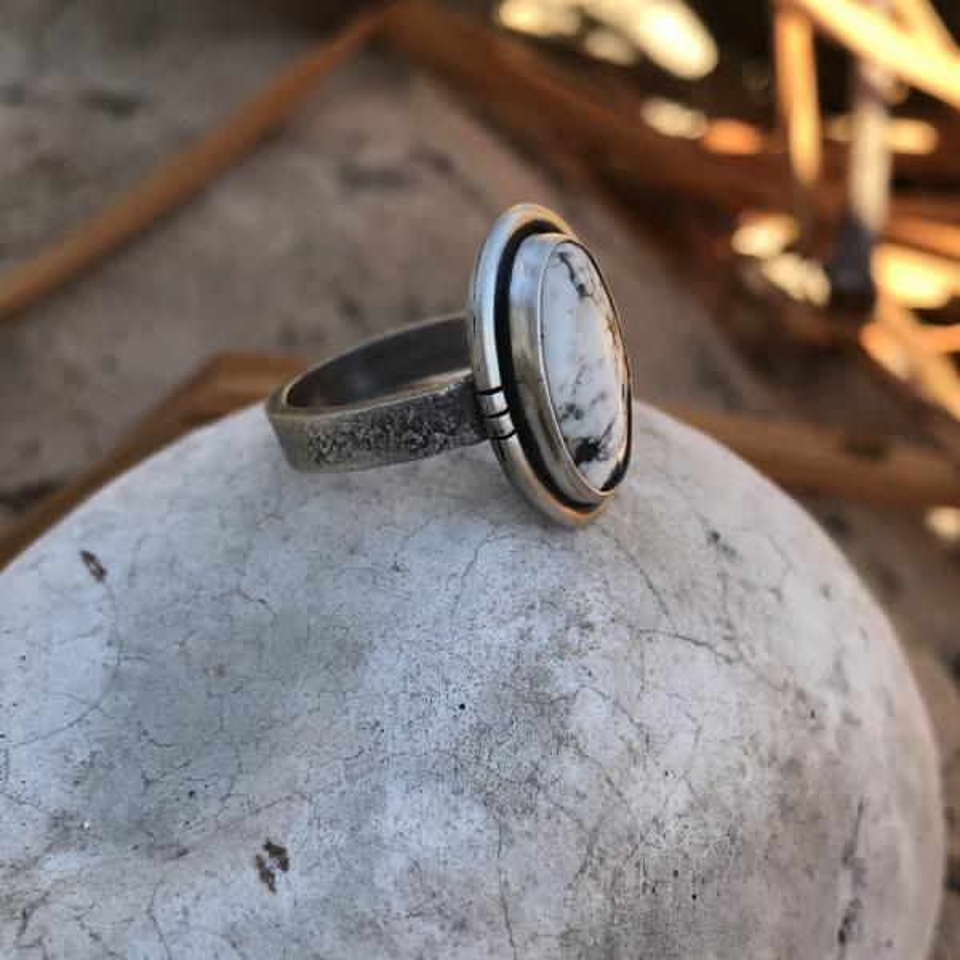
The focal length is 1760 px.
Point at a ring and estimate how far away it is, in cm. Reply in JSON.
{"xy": [485, 380], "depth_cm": 12.1}
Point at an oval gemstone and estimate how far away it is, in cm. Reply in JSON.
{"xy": [586, 364], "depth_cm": 12.5}
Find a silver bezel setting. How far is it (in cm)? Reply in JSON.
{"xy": [525, 367], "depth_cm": 12.1}
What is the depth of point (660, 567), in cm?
12.7
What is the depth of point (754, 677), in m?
0.126
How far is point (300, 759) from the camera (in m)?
0.119
